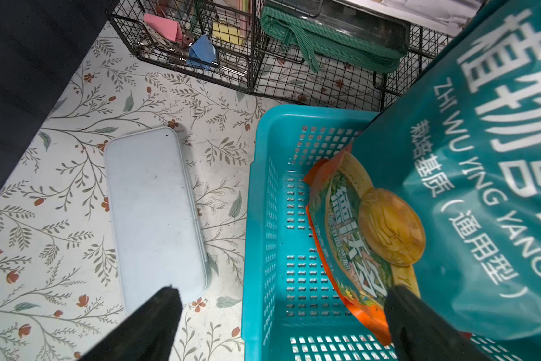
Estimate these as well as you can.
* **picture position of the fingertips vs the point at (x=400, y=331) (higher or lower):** Higher
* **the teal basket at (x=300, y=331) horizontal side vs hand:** Right
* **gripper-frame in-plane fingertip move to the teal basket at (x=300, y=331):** Right 2.6 centimeters, then down 19.2 centimeters
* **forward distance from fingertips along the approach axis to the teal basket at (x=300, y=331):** 9.2 centimeters
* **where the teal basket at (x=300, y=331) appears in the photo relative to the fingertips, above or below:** Below
